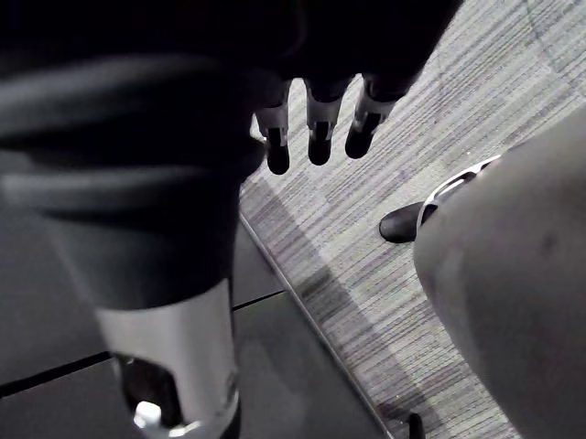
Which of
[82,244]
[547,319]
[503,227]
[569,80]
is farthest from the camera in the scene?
[569,80]

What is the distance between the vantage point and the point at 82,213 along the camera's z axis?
0.166 ft

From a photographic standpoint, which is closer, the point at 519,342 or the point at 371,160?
the point at 519,342

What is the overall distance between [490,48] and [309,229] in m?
0.498

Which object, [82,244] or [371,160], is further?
[371,160]

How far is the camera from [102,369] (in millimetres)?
162

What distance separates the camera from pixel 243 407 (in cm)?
23.2

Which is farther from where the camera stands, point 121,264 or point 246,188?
point 246,188

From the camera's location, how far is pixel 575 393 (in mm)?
84

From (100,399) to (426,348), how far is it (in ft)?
1.829

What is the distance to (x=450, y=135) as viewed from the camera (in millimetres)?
547

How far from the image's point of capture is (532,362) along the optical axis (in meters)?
0.099

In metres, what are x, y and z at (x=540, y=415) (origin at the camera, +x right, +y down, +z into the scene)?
(0.093, 0.067, 0.097)

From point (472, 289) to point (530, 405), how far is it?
47 millimetres

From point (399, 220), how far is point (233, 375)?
0.526 m

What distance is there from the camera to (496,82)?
0.520 meters

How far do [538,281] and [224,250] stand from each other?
0.367 feet

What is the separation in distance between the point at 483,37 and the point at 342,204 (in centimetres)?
41.7

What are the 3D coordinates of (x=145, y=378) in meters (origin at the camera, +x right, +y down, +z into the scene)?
(-0.033, 0.035, 0.065)

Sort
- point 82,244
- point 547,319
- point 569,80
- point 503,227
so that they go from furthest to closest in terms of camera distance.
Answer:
point 569,80, point 503,227, point 547,319, point 82,244

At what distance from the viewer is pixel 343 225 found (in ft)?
2.009

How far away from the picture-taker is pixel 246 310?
0.311 metres

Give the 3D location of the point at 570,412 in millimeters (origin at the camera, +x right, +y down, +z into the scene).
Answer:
(93, 60, 86)
